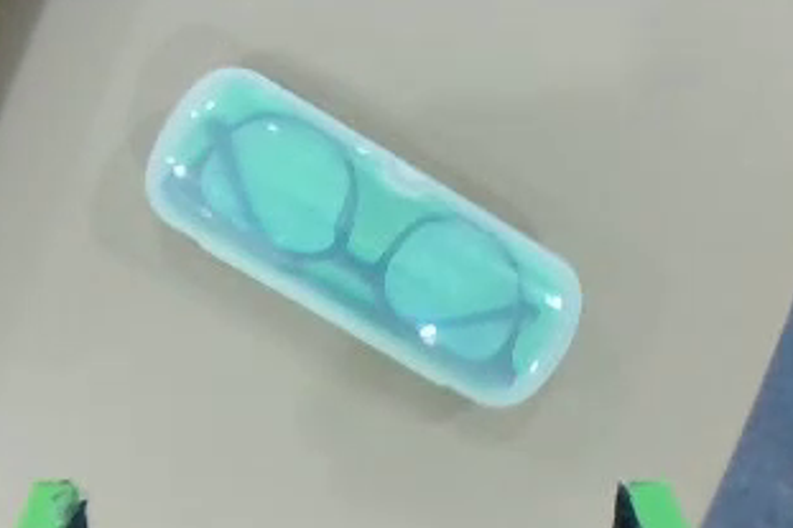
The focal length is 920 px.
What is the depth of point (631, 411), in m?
0.363
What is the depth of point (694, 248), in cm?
36.1
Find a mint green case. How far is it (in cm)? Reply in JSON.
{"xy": [294, 200], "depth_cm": 31.2}
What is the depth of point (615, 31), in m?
0.348
